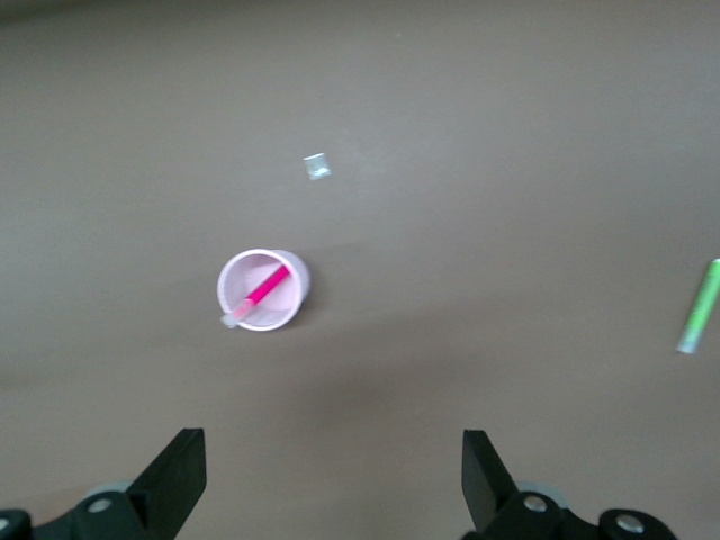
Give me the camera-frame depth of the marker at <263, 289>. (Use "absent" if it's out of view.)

508 mm

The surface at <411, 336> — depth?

574 mm

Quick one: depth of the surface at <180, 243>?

558 mm

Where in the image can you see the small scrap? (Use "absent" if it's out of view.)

<317, 167>

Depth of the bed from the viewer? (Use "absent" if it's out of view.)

absent

